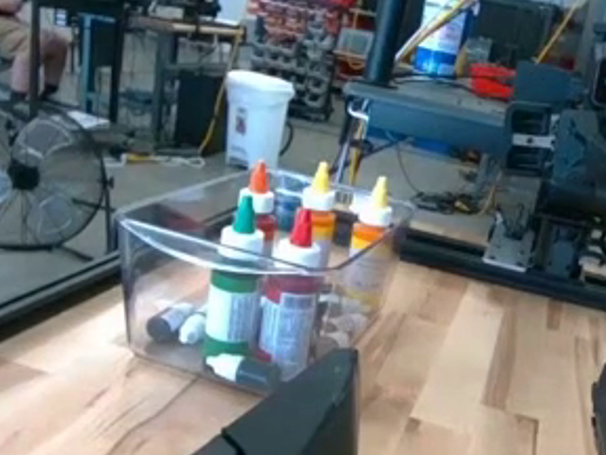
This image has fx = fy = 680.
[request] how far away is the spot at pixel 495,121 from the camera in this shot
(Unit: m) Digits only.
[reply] 1.095
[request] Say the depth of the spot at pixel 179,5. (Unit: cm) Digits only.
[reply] 433.7
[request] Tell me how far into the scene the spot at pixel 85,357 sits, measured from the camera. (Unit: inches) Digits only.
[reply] 17.4
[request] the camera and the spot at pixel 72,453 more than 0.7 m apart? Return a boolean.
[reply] false
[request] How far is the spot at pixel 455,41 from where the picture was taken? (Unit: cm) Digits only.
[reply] 148.1
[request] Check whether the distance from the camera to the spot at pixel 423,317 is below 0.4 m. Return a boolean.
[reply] false
